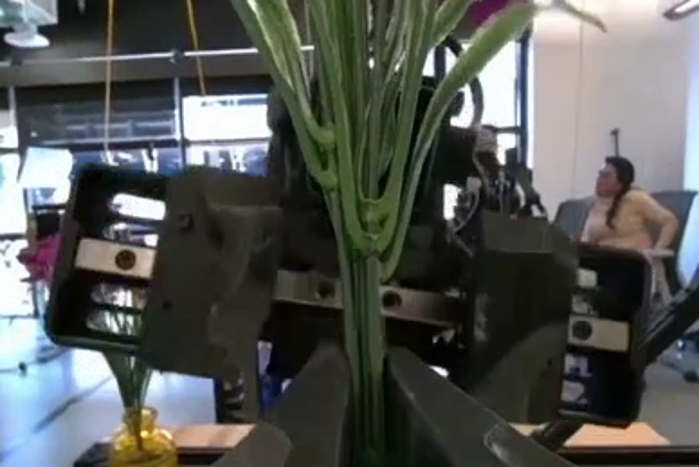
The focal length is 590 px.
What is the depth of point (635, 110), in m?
4.537
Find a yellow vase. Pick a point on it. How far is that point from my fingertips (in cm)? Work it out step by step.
Where the fingertips would meet: pixel (366, 377), depth ≈ 11.0 cm
Yellow vase: pixel (145, 453), depth ≈ 56.9 cm
Forward = object depth - fingertip depth = 56.9 - 11.0 = 45.9 cm
Right of the fingertips ≈ -17.3 cm
Down from the fingertips ≈ 15.5 cm
Straight-line distance = sqrt(forward^2 + right^2 + down^2) = sqrt(45.9^2 + (-17.3)^2 + 15.5^2) = 51.4 cm
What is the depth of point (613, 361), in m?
0.191
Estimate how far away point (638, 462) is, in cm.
66.8
